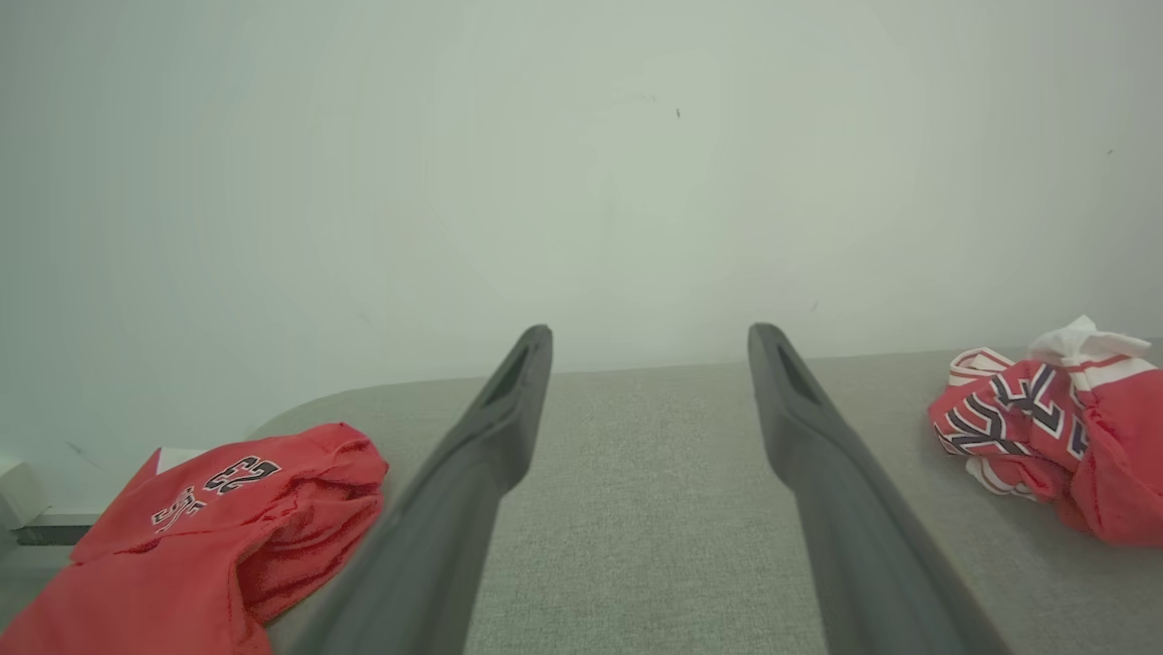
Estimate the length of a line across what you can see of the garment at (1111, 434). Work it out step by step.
Real span ≈ 10.2 cm
Endpoints: (1072, 526), (1144, 360)
Apparent span = √((1144 - 1072)² + (526 - 360)²) = 181 px
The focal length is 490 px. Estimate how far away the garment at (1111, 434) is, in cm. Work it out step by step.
Depth = focal length · real span / apparent span = 490 · 10.2 / 181 = 27.6 cm
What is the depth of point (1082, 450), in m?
0.254
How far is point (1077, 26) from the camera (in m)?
0.553
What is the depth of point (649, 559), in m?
0.272
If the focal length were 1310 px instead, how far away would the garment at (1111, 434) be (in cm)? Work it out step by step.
Depth = focal length · real span / apparent span = 1310 · 10.2 / 181 = 73.8 cm
